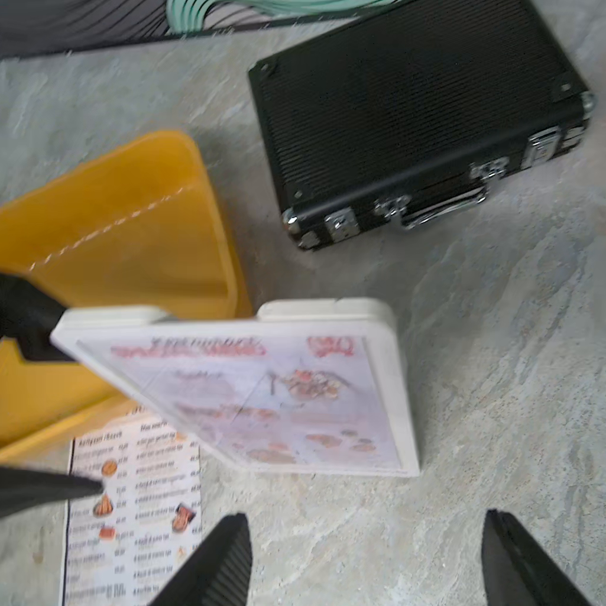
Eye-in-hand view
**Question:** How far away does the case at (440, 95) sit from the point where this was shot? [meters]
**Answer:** approximately 0.372 m

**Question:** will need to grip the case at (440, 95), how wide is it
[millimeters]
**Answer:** approximately 288 mm

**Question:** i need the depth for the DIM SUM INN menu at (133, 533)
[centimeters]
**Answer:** approximately 35.9 cm

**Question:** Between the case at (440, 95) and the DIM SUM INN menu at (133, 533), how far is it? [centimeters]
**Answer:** approximately 46.8 cm

